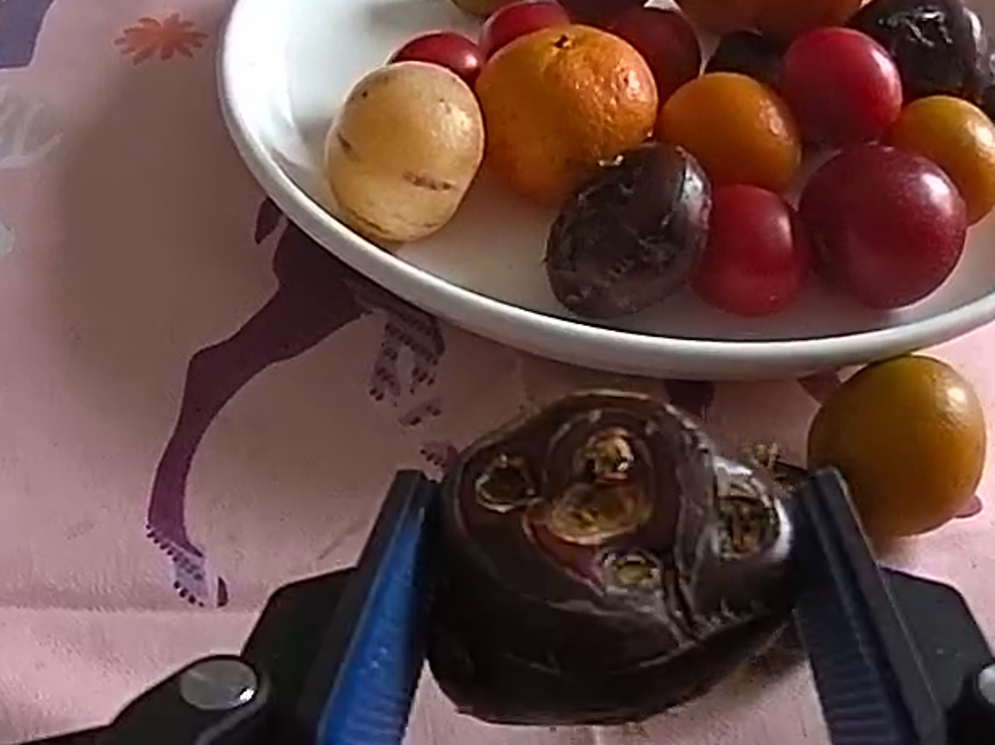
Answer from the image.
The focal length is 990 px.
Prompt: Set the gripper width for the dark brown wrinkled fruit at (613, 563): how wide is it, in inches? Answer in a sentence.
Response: The width of the dark brown wrinkled fruit at (613, 563) is 1.5 inches.

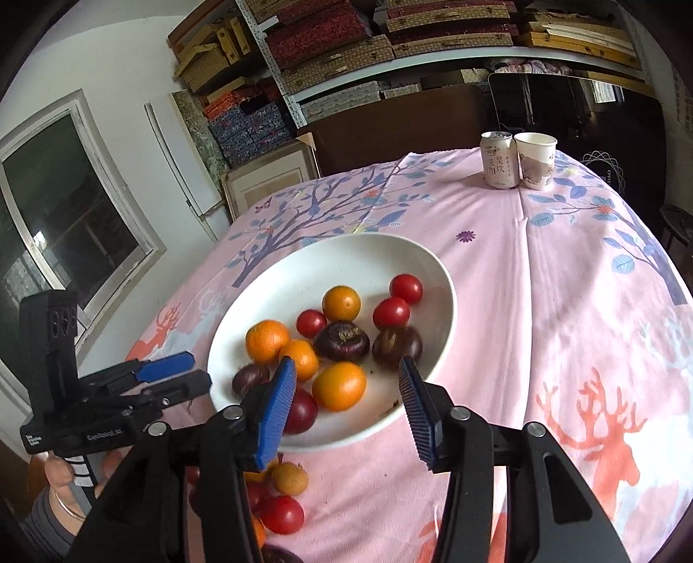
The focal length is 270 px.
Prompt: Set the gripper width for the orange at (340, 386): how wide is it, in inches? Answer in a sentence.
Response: The width of the orange at (340, 386) is 1.6 inches.

